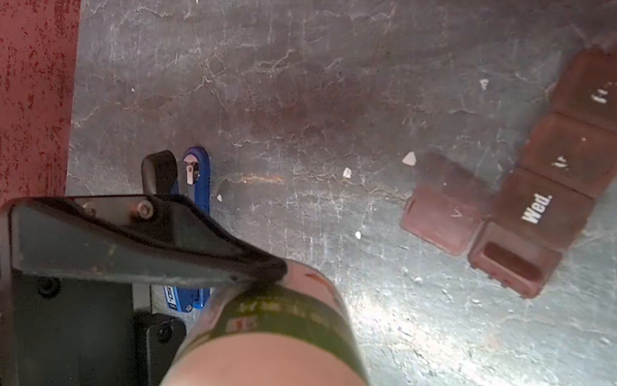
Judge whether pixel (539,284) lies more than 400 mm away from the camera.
no

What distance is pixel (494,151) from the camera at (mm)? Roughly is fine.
272

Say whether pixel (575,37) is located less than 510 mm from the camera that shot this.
yes

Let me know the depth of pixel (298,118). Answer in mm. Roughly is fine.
357

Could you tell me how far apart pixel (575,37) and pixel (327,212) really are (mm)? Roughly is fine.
177

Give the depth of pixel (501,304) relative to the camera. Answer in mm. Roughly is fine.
271

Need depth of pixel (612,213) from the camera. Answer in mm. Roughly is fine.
241

